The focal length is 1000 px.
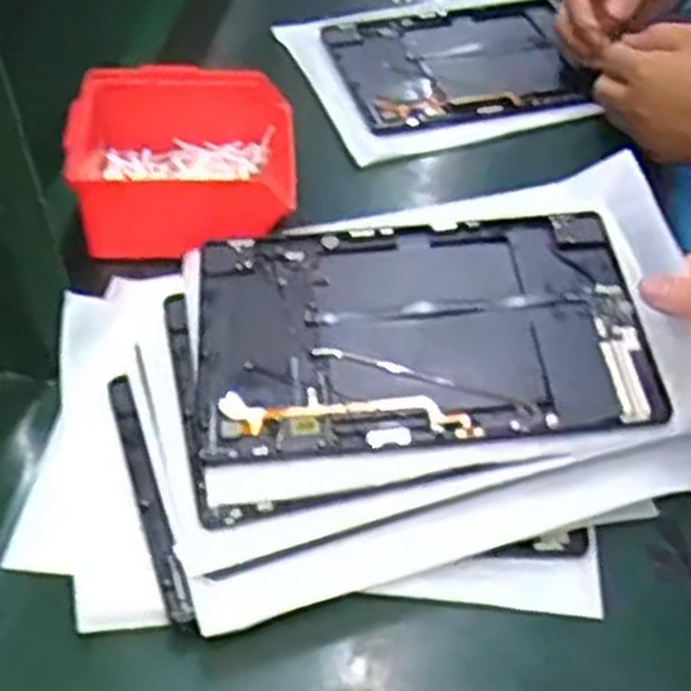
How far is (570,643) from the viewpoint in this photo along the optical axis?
46.0 cm

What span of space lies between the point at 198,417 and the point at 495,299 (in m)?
0.18

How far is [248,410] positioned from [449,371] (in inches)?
4.20

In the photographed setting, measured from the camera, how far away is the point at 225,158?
69.1 centimetres

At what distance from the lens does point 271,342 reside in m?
0.54

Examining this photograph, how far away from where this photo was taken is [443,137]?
2.415 feet

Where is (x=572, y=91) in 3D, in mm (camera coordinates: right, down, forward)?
(176, -197, 768)

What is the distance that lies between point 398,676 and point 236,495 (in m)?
0.11

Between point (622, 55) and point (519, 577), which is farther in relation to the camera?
point (622, 55)

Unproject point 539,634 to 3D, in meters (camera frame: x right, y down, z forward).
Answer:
(0.090, 0.133, 0.462)

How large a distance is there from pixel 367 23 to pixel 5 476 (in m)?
0.50

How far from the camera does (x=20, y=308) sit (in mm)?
511

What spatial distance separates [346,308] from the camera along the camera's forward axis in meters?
0.56

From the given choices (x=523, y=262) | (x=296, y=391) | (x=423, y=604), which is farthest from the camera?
(x=523, y=262)

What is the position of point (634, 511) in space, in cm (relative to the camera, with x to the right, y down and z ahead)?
(14.5, 8.3, 49.8)

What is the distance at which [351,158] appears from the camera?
0.72 meters

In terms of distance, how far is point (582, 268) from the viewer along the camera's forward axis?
57.3cm

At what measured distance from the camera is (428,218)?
60.4 cm

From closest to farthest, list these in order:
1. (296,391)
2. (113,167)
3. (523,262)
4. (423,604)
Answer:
(423,604)
(296,391)
(523,262)
(113,167)

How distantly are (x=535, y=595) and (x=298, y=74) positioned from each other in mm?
469

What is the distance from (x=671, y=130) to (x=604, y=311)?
7.86 inches
